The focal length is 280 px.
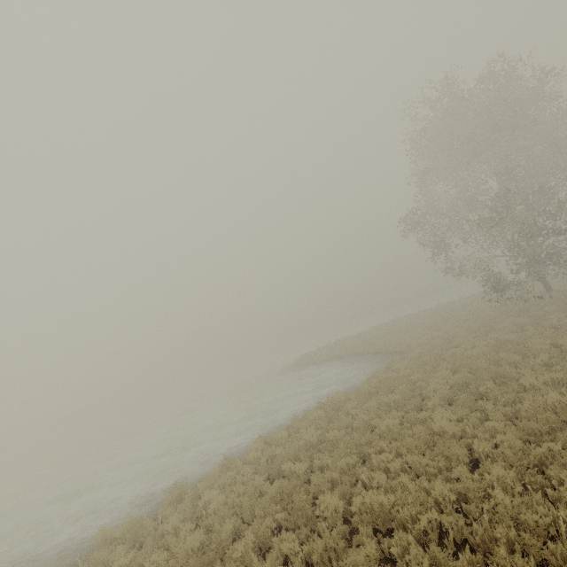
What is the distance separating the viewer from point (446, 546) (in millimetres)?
5074

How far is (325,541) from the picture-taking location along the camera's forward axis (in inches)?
227

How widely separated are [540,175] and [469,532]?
81.5 feet

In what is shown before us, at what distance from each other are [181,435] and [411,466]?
54.6 ft

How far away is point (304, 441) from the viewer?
9945 mm

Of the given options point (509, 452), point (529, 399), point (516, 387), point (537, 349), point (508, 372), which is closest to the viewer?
point (509, 452)

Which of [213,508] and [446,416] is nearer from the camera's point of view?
[213,508]

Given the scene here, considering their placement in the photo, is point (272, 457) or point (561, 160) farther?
point (561, 160)

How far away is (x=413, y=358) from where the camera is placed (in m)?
16.8

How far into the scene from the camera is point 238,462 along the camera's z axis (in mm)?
10219

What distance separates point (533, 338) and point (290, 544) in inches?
564

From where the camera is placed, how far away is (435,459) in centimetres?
722

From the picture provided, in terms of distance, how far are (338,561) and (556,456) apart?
195 inches

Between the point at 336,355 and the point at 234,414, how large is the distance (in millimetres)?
11723

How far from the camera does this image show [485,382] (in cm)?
991

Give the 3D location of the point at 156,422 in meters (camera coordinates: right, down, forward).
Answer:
(-11.76, 12.83, 26.23)

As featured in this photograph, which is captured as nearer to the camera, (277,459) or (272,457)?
(277,459)

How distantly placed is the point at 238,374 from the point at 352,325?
31.5m

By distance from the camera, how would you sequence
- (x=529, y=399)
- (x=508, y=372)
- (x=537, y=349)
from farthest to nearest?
(x=537, y=349)
(x=508, y=372)
(x=529, y=399)

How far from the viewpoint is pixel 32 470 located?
23.3 metres

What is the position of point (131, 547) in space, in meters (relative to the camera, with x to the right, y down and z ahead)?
(-4.20, 7.29, 7.84)

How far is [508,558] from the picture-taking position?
4.29m
